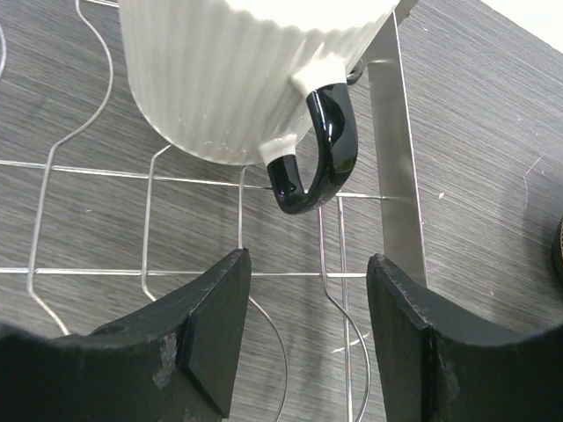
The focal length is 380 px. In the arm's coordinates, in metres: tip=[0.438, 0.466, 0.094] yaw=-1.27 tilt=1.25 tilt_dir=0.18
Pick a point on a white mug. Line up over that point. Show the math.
White mug: at (237, 79)
Where the gripper would land: (268, 289)
Gap right in the picture ≈ -0.037 m
Gap up in the picture ≈ 0.044 m
Picture right, in the arm's axes = (cos(yaw), sin(yaw)) = (cos(-1.27), sin(-1.27)) = (0.296, -0.955)
Picture up, in the arm's axes = (-sin(yaw), cos(yaw)) = (0.955, 0.296)
Move = gap right × picture right + gap up × picture up = -0.037 × (0.296, -0.955) + 0.044 × (0.955, 0.296) = (0.031, 0.048) m
Target = tip + move = (0.438, 0.466) + (0.031, 0.048) = (0.469, 0.514) m
Distance to move = √(0.031² + 0.048²) = 0.057 m
Lined up already (within 0.02 m)? 0.057 ≥ 0.02, so no
